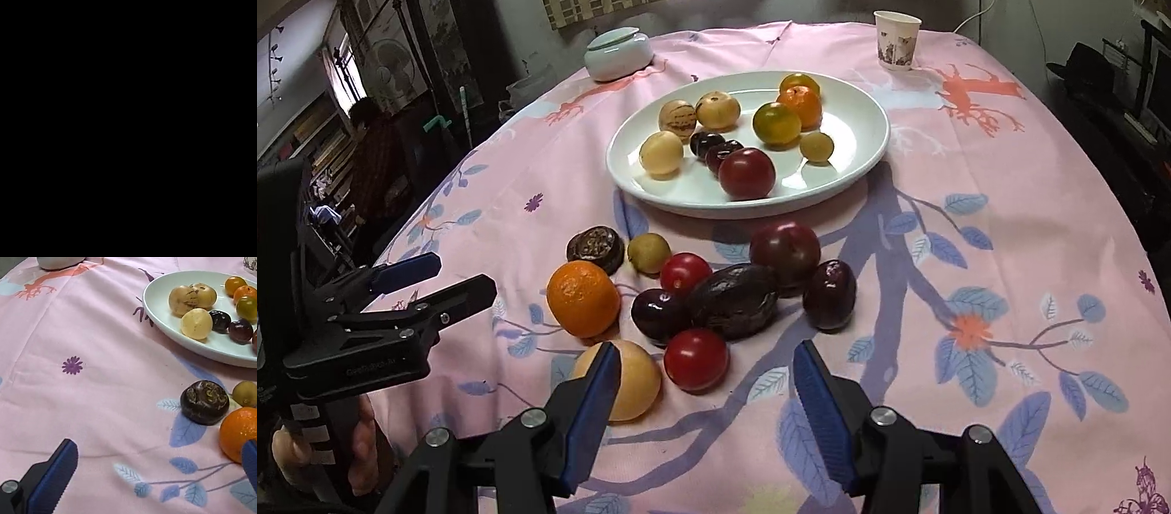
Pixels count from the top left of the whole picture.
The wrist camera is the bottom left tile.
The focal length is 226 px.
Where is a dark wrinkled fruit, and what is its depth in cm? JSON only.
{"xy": [205, 401], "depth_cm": 19.1}
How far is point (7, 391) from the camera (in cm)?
20.8
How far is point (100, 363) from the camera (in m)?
0.247
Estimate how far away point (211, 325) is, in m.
0.259
